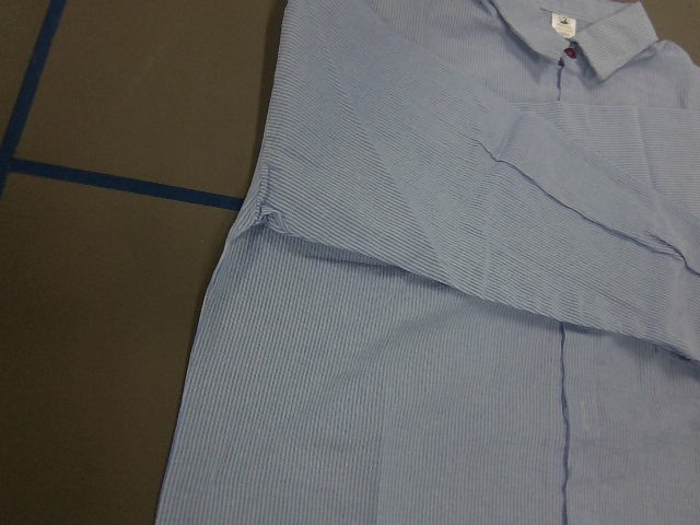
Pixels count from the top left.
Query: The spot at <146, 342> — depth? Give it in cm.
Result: I'd estimate 31.5 cm.
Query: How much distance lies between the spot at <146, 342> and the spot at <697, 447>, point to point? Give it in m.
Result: Best guess: 0.406 m.
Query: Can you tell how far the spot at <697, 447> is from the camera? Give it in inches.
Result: The camera is 15.1 in from the spot at <697, 447>.
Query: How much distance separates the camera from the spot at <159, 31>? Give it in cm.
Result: It's about 37.6 cm away.
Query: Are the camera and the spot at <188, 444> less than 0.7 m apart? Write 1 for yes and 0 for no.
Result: 1
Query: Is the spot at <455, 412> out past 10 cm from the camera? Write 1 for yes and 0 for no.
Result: 1
